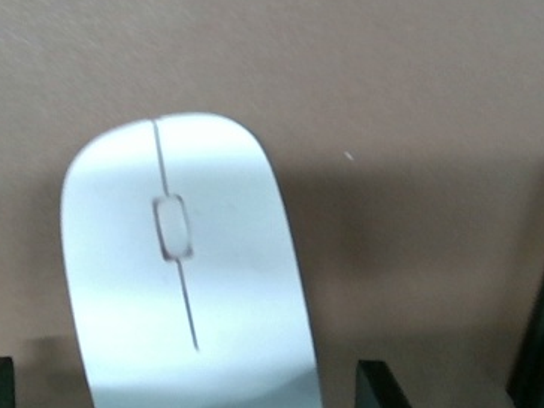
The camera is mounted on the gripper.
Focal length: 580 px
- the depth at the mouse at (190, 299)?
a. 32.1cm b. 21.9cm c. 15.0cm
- c. 15.0cm
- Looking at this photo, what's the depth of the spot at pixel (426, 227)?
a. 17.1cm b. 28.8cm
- a. 17.1cm
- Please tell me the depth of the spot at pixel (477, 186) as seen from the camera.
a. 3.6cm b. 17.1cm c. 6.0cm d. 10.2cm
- b. 17.1cm
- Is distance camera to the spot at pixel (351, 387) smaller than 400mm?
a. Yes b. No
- a. Yes
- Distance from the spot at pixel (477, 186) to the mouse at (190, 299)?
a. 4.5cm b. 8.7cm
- b. 8.7cm
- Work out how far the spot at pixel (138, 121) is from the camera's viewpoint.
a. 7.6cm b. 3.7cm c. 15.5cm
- c. 15.5cm
